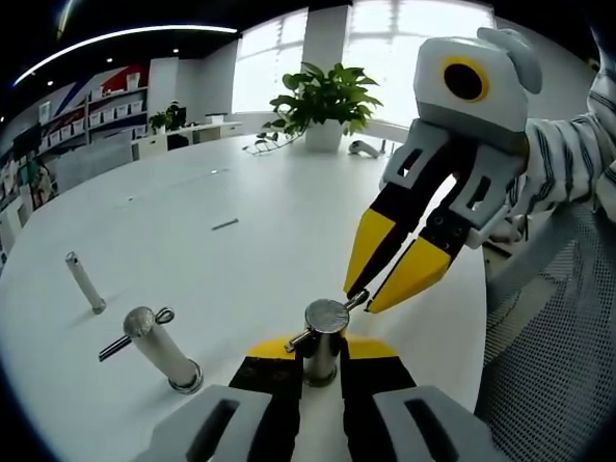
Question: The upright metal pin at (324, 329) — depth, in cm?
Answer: 8.9

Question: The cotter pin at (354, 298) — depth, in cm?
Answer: 10.7

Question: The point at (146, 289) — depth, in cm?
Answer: 16.6

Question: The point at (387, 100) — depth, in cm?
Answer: 198.4

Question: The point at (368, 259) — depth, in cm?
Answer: 11.0

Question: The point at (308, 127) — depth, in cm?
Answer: 72.8

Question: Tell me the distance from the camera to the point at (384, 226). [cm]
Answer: 11.2

